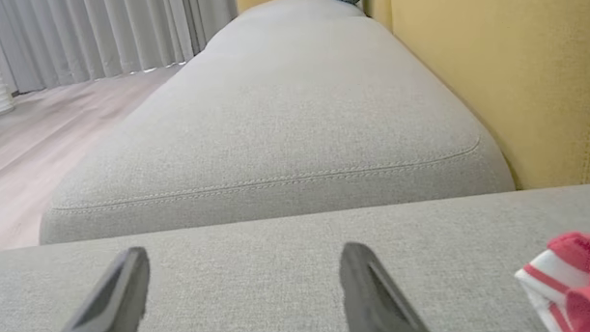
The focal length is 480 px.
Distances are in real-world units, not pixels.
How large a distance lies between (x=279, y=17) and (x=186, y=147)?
48.83 inches

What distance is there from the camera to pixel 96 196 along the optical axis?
53.8cm

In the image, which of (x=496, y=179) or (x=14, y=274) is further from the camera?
(x=496, y=179)

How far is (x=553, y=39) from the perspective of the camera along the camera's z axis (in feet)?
1.503

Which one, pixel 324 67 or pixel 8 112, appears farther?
pixel 8 112

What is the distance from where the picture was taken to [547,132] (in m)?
0.485

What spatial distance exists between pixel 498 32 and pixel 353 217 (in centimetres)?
34.8

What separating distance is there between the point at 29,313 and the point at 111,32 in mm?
3738

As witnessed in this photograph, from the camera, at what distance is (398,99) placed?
0.623 metres

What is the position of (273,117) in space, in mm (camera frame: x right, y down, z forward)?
(-27, -60, 604)

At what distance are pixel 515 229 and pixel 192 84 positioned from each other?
698 millimetres

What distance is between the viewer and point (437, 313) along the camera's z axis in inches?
8.46

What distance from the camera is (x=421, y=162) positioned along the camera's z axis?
507 mm

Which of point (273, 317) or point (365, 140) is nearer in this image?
point (273, 317)

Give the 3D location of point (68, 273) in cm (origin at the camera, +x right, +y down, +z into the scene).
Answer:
(-15.7, 7.4, 30.9)

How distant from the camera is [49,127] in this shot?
2.454 meters

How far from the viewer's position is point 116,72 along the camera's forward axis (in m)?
3.723

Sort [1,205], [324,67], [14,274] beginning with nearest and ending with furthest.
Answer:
1. [14,274]
2. [324,67]
3. [1,205]

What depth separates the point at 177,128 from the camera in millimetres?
636

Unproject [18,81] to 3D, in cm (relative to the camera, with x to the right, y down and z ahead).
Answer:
(-225.7, -70.3, 375.8)

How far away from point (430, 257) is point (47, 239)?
0.466m

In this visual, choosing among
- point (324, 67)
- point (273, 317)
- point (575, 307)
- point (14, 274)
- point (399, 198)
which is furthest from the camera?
point (324, 67)

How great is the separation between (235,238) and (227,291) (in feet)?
0.247
